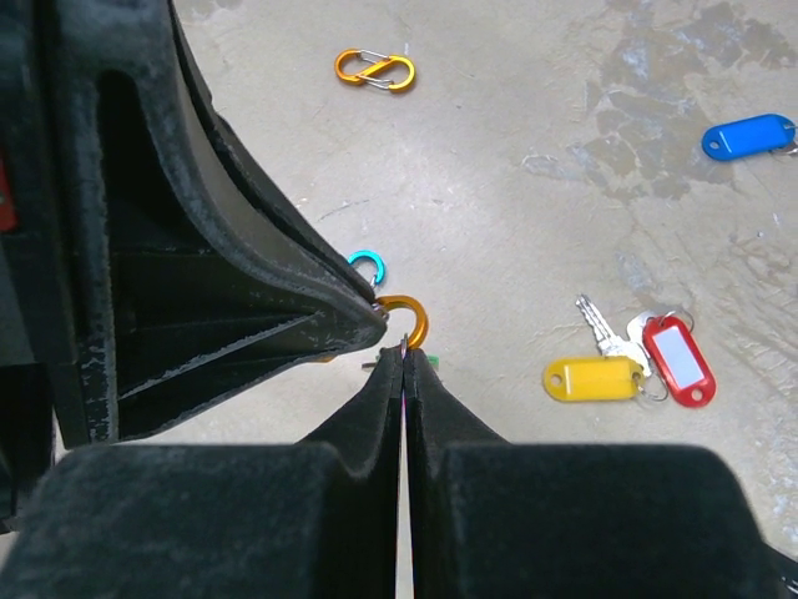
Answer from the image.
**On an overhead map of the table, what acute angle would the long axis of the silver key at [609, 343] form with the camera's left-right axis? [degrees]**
47

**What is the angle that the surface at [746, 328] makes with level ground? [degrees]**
0

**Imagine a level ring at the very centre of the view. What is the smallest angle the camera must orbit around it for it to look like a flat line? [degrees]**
75

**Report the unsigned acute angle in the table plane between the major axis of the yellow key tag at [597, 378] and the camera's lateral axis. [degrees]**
1

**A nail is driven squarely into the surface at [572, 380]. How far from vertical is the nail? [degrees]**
10

